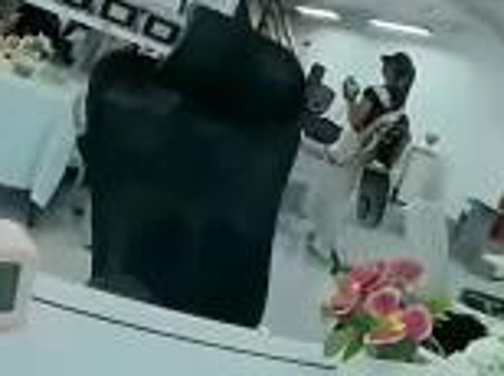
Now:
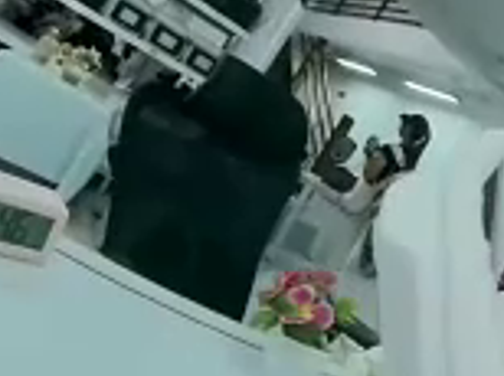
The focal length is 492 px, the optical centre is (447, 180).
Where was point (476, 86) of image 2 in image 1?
[447, 15]
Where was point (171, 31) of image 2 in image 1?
[122, 1]
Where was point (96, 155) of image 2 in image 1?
[65, 148]
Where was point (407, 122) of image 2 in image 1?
[389, 62]
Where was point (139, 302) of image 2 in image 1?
[164, 344]
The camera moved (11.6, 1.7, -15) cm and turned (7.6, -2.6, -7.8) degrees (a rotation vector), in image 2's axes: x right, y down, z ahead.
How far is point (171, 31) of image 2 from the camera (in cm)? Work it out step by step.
Same point in image 1: (122, 1)
Lens distortion: too large to triangulate
Depth by eye ≈ 291.3 cm
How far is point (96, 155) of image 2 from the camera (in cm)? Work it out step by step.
Same point in image 1: (65, 148)
Lens distortion: too large to triangulate
Depth by eye ≈ 211.1 cm
